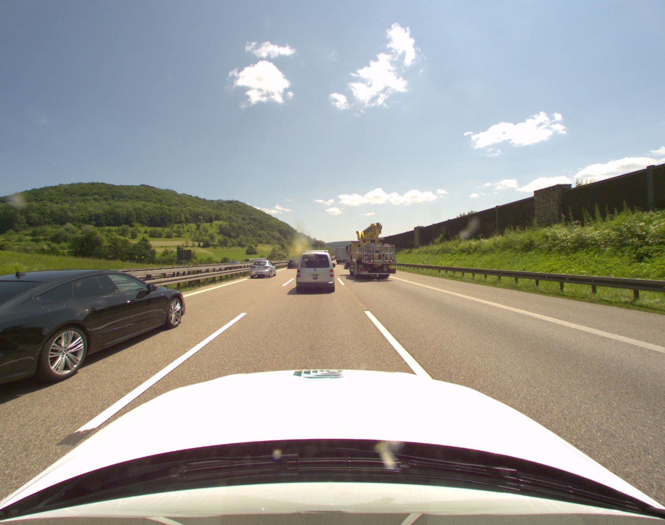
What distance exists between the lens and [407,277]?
22022mm

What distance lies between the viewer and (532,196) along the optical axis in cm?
2362

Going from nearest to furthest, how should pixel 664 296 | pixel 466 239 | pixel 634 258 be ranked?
pixel 664 296, pixel 634 258, pixel 466 239

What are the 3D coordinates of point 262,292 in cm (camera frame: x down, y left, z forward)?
(135, 320, 1346)

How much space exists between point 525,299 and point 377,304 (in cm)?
510

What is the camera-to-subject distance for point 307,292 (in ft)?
43.4

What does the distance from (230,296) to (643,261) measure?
641 inches

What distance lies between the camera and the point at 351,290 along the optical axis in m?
14.2

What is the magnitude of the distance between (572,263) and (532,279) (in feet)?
12.6

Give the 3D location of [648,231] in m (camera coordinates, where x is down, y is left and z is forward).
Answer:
(-1.26, -12.86, 13.26)

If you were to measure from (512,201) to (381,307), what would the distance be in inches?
885

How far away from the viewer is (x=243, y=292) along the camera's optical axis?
13.7 metres

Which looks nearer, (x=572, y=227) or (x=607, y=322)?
(x=607, y=322)

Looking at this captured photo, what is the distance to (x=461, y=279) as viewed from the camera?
18542 millimetres

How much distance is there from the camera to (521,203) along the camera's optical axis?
82.3 ft

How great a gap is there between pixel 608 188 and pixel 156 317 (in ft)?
76.2

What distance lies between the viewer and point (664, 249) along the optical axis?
1236 cm

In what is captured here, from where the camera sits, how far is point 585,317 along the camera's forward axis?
7520 mm

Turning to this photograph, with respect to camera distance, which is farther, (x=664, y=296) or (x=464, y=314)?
(x=664, y=296)

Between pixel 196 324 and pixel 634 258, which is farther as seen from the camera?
pixel 634 258

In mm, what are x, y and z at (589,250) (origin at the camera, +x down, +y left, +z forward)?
(-586, -12419, 15629)

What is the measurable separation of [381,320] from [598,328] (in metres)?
4.24

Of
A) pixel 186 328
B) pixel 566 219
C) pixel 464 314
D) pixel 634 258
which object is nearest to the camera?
pixel 186 328
